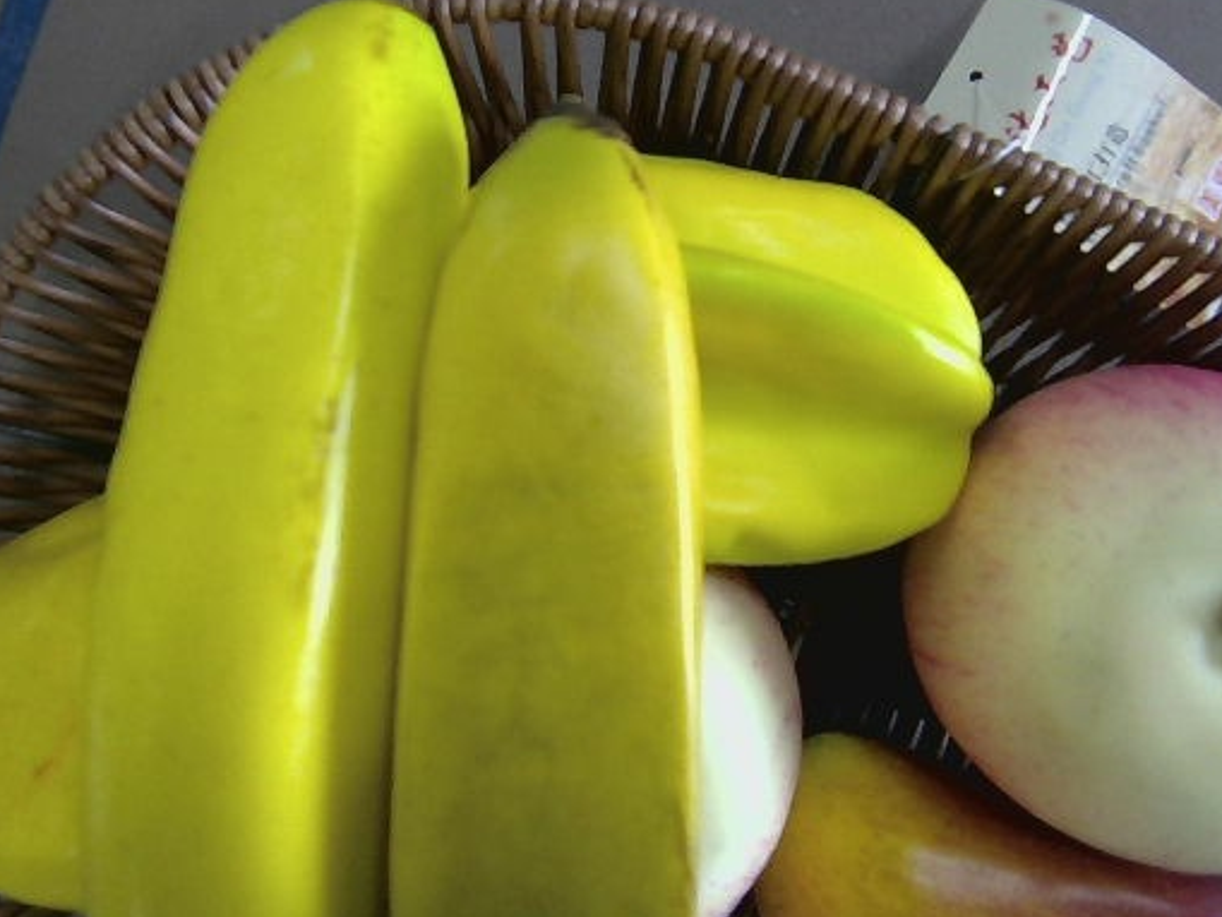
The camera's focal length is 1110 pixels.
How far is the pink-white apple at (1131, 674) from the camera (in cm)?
17.4
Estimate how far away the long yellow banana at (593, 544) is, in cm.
13.5
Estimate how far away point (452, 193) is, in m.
0.151
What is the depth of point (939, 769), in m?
0.199
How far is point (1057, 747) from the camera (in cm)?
16.8
